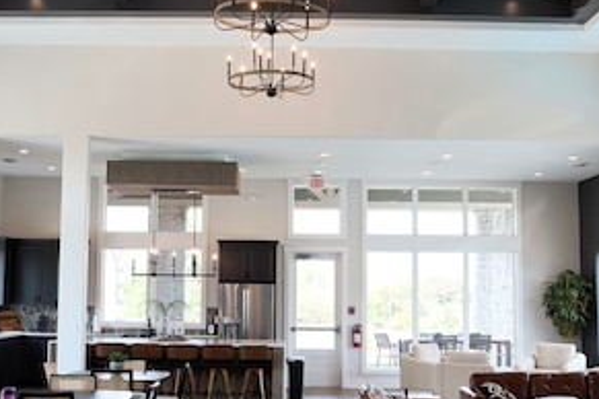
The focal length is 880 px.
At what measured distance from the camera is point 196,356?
38.9 feet

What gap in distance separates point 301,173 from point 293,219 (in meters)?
1.14

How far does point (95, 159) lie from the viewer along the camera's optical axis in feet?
42.5

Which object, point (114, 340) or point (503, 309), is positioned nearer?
point (114, 340)

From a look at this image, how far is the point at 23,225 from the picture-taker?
15213 millimetres

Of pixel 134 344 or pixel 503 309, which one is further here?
pixel 503 309

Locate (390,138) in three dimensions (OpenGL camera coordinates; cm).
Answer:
(114, 76, -1105)

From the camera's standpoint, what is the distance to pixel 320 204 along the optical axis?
15.2 metres

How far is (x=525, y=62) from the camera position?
11.1 meters

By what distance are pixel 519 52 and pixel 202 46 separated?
13.0 feet

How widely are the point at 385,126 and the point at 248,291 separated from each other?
4.84m

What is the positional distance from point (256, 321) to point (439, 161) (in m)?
4.17

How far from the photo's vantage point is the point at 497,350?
15.1 m

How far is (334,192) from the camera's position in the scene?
1527 cm

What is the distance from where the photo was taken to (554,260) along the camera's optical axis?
15177 millimetres

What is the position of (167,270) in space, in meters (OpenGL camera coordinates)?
(-2.18, -1.18, -14.51)

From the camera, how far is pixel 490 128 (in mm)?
11008

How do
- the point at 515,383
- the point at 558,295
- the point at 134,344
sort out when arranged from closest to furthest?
the point at 515,383 → the point at 134,344 → the point at 558,295

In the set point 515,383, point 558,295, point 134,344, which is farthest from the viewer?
point 558,295

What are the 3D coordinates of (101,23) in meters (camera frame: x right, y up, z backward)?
(-2.29, 2.04, -10.15)

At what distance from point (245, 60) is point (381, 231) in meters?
5.23

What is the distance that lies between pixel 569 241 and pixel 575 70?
4923 mm

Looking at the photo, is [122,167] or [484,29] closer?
[484,29]
